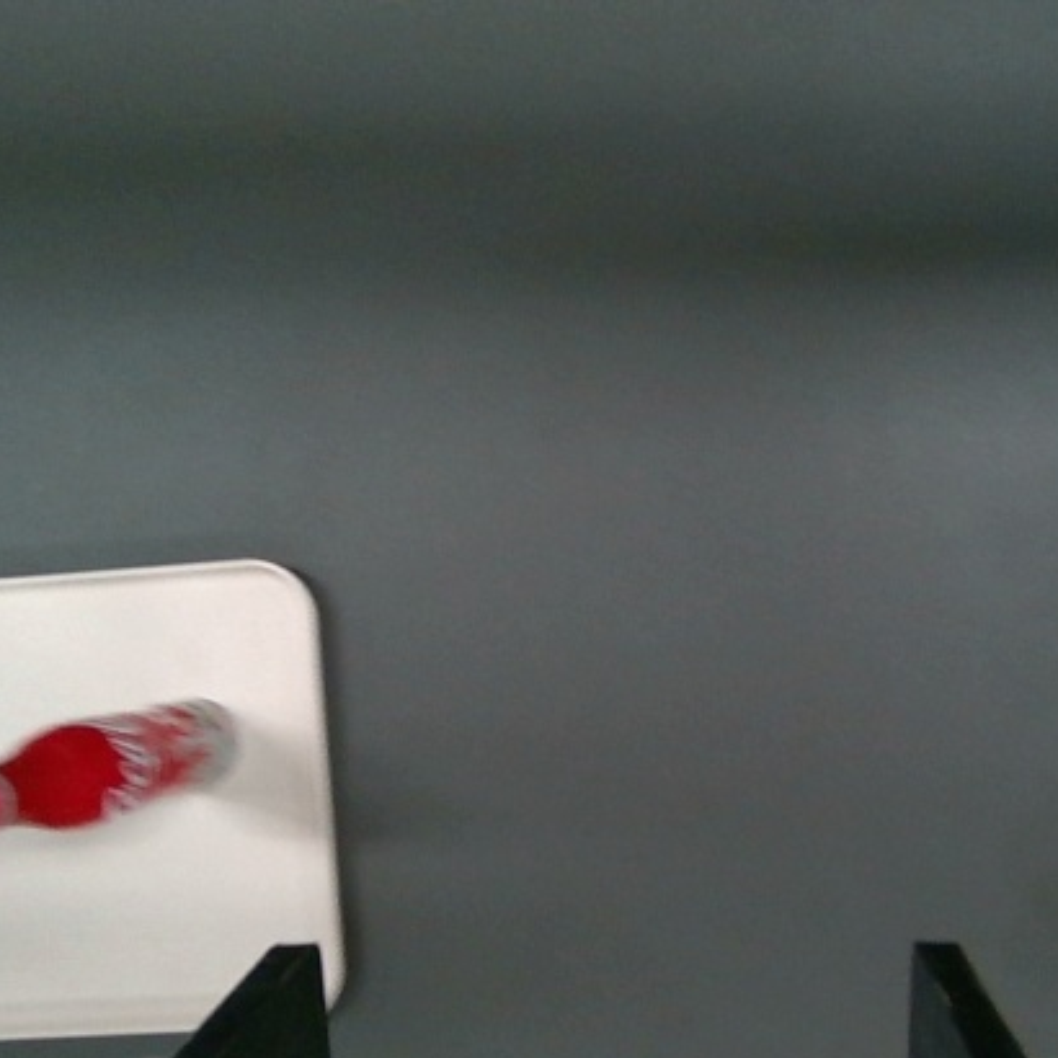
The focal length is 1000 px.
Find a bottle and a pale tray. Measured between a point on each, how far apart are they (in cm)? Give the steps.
Bottle: at (86, 772), depth ≈ 44.4 cm
Pale tray: at (117, 927), depth ≈ 57.5 cm
Difference across the image ≈ 12.6 cm
Depth difference = 57.5 − 44.4 = 13.1 cm
Distance = √(difference across the image² + depth difference²) = √(12.6² + 13.1²) = 18.2 cm
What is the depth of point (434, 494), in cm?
56.6
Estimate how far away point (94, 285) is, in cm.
57.4
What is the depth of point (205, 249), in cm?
57.1
